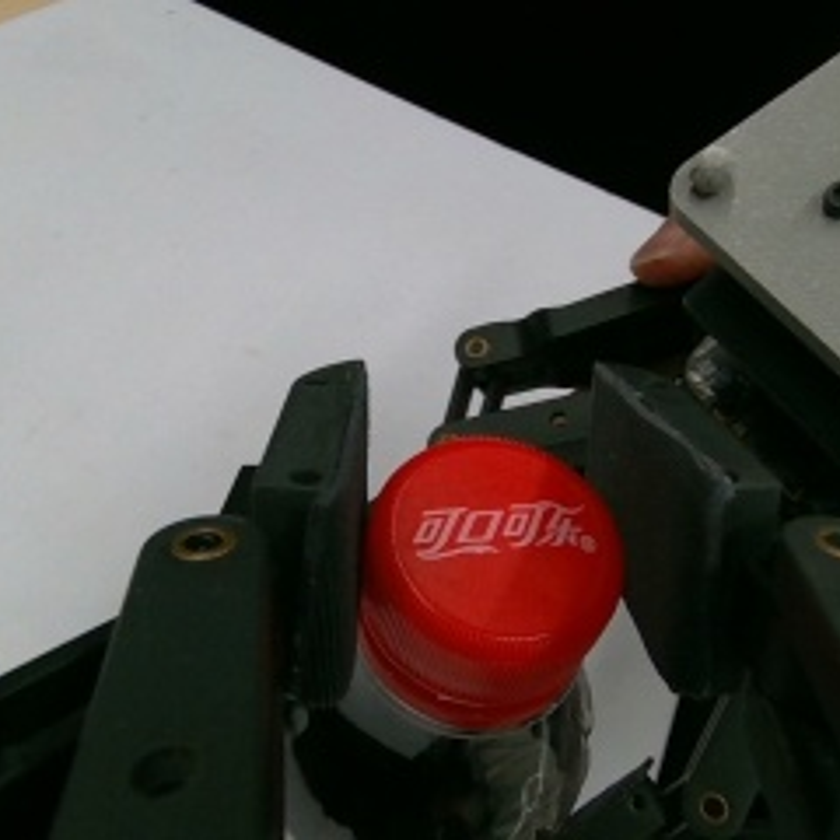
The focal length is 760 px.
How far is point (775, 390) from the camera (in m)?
0.12
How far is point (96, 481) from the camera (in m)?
0.29
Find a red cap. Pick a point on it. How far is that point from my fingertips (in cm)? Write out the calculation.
Where the fingertips would meet: pixel (496, 463), depth ≈ 11.2 cm
Red cap: pixel (491, 568), depth ≈ 8.7 cm
Ahead = object depth - fingertip depth = 8.7 - 11.2 = -2.5 cm
Right of the fingertips ≈ -0.3 cm
Down from the fingertips ≈ 1.1 cm
Total distance = √(ahead² + right² + down²) = √((-2.5)² + (-0.3)² + 1.1²) = 2.7 cm
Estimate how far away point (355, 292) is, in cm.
39.0
